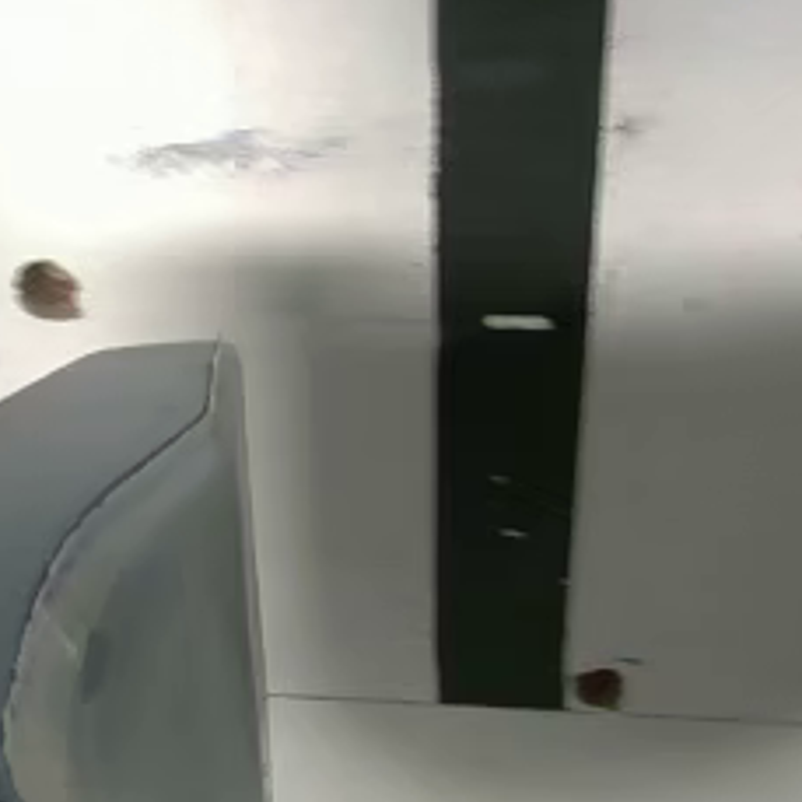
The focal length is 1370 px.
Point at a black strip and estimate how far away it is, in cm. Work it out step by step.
Location: (523, 166)
Opposite edges: (436, 175), (597, 175)
Size in pixels = 597 - 436 = 161 px
True size: about 1.9 cm
Distance = focal length * true size / size in pixels = 1370 * 1.9 / 161 = 16.2 cm
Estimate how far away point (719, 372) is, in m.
0.178
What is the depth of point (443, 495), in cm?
19.5
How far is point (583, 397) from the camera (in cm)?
18.3
